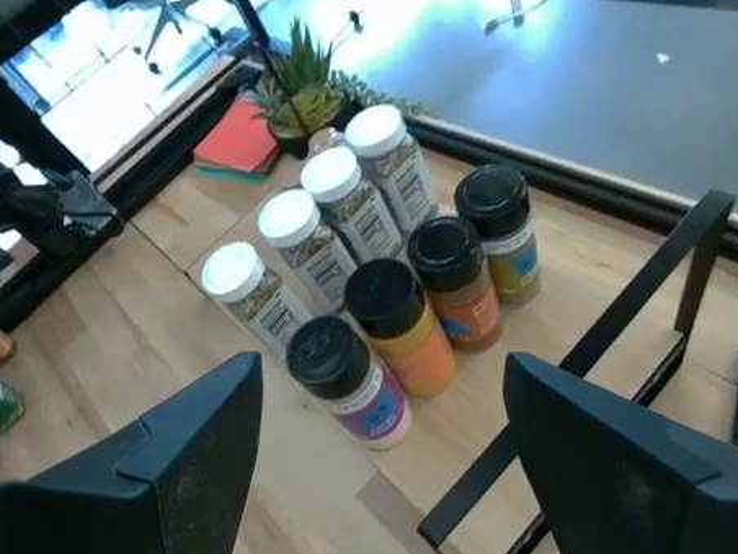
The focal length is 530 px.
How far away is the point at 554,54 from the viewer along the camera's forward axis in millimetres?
1878

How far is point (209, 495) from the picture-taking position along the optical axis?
7.3 cm

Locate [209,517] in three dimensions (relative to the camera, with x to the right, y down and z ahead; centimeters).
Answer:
(-2.3, 3.4, 7.4)

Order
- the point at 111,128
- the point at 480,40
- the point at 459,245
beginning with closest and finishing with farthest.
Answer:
the point at 459,245, the point at 480,40, the point at 111,128

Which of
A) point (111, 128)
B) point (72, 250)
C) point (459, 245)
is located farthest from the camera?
point (111, 128)

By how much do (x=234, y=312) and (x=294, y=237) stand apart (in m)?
0.071

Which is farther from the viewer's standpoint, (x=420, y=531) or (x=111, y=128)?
(x=111, y=128)

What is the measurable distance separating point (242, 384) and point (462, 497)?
0.491 ft

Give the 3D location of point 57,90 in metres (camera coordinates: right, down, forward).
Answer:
(-1.826, -1.093, 2.988)

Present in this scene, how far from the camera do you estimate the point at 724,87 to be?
1544mm

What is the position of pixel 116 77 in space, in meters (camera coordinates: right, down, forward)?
(-1.521, -1.200, 3.094)

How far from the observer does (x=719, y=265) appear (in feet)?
1.357

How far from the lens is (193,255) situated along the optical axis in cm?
63.6

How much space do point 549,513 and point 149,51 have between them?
359.1 cm

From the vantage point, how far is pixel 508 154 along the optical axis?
538 mm

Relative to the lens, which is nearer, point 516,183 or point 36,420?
point 516,183

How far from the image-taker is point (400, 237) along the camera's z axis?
18.43 inches

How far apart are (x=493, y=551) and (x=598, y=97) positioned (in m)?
1.686

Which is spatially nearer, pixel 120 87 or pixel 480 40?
pixel 480 40

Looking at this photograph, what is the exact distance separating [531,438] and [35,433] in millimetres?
626

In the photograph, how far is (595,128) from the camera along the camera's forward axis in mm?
1624

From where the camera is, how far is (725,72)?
1.572 meters

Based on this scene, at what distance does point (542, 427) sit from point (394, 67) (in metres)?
2.273
